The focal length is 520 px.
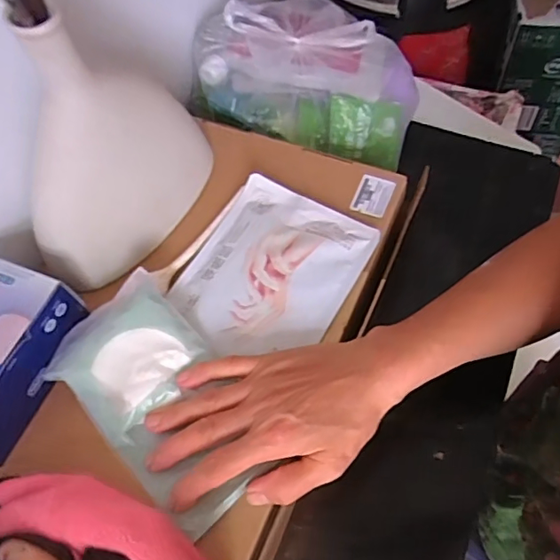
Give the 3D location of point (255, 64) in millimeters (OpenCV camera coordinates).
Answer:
(-20, -204, 540)

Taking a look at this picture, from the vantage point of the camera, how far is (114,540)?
0.994 ft

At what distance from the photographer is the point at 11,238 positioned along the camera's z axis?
421 mm

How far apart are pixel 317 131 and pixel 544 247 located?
0.897 ft

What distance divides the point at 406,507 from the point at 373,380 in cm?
14.2

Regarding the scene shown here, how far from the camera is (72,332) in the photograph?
0.394m

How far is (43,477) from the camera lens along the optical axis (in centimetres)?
35.1

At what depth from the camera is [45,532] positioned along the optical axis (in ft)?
1.048

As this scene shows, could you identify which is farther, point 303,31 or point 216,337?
point 303,31

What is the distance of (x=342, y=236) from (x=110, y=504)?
261 mm

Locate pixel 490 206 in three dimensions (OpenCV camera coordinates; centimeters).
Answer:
(22.7, -7.9, 54.7)

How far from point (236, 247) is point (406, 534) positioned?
10.75 inches

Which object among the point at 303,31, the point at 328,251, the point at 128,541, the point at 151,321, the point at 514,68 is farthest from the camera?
the point at 514,68

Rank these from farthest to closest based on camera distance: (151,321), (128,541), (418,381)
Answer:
1. (151,321)
2. (418,381)
3. (128,541)

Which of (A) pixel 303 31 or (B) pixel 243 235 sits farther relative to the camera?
(A) pixel 303 31

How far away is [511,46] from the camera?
67.0cm

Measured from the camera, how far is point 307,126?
0.548 meters

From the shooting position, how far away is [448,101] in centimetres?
62.7

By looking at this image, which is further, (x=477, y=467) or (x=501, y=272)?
(x=477, y=467)

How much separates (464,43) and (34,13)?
20.62 inches

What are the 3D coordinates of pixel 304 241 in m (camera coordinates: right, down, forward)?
(0.022, -0.030, 0.434)

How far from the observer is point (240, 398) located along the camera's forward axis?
0.353 m

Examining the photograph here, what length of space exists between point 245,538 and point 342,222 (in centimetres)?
25.7
